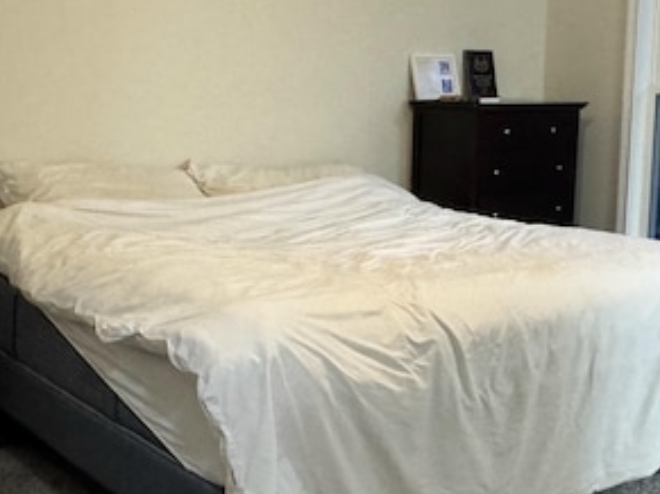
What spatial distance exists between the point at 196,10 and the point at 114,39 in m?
0.39

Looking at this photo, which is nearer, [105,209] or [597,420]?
[597,420]

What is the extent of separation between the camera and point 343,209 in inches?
157

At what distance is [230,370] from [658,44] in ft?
12.0

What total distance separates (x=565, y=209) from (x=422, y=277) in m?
2.42

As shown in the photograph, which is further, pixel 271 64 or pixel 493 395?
pixel 271 64

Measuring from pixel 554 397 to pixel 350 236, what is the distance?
1156 mm

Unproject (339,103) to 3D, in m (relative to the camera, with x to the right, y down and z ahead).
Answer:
(0.04, -0.66, 4.61)

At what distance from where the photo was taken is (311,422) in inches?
86.6

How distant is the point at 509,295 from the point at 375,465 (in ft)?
2.01

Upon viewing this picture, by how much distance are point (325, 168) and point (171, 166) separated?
681mm

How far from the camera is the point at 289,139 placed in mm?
4459

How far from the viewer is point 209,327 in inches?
86.0

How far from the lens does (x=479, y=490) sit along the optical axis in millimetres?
2520

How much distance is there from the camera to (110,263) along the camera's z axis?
9.16 ft

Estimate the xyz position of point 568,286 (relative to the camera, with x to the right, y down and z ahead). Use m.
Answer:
(0.66, 0.11, 2.76)

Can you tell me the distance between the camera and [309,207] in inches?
155

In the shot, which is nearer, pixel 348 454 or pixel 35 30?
pixel 348 454

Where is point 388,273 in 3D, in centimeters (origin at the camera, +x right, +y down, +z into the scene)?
(17, 7, 286)

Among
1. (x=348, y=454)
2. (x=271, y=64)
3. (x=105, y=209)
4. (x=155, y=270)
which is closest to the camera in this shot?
(x=348, y=454)

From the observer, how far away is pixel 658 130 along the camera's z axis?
505 centimetres

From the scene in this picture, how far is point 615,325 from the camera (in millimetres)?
2779

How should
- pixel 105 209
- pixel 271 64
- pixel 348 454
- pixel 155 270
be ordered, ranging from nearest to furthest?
pixel 348 454
pixel 155 270
pixel 105 209
pixel 271 64
